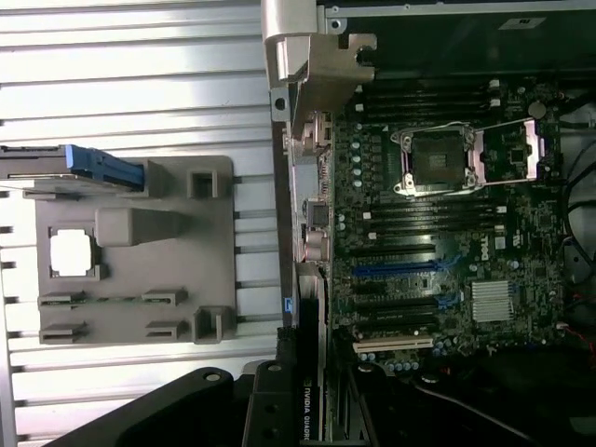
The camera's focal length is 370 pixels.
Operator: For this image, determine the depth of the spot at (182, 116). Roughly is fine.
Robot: about 41 cm
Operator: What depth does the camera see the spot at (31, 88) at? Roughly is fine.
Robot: about 41 cm
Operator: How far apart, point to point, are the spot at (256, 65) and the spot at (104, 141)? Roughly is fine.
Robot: about 19 cm
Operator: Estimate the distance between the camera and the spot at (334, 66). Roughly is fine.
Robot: about 12 cm
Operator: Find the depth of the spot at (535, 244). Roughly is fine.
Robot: about 41 cm
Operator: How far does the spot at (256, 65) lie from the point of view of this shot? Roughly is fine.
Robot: about 41 cm
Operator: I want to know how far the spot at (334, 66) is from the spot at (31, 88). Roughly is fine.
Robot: about 44 cm
